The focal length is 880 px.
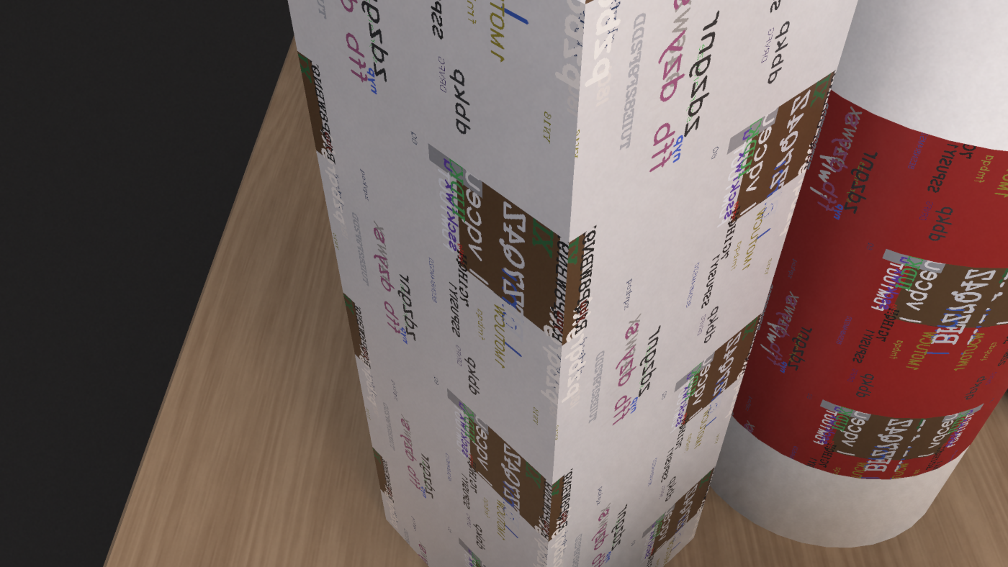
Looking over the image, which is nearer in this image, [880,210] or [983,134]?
[983,134]

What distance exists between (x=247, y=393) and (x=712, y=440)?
0.174 metres

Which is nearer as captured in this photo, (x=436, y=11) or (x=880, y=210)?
(x=436, y=11)

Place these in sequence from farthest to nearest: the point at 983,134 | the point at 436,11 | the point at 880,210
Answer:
the point at 880,210
the point at 983,134
the point at 436,11

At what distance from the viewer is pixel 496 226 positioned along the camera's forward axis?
141mm

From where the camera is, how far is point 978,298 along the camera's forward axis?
198 mm

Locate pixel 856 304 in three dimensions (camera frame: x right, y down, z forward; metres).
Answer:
(0.084, 0.005, 0.210)

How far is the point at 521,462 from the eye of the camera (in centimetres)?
18.0

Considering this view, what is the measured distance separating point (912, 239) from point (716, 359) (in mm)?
49

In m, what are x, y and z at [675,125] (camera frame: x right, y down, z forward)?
(0.025, -0.023, 0.130)

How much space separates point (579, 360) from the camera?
0.151 metres

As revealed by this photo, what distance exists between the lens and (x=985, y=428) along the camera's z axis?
31.2cm

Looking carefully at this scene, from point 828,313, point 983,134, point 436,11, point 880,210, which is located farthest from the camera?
point 828,313

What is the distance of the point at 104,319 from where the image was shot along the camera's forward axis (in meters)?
1.185

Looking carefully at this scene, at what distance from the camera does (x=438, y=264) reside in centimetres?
16.4

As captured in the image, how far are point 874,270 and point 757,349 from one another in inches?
1.94

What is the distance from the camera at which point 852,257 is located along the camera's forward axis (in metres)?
0.202

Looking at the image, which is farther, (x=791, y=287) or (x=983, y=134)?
(x=791, y=287)

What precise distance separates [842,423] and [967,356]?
38 millimetres

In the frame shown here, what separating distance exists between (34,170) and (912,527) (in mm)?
1457

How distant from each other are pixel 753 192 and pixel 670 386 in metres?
0.048

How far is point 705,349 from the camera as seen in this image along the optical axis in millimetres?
192

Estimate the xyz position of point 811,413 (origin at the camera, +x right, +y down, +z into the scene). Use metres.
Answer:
(0.084, 0.035, 0.240)
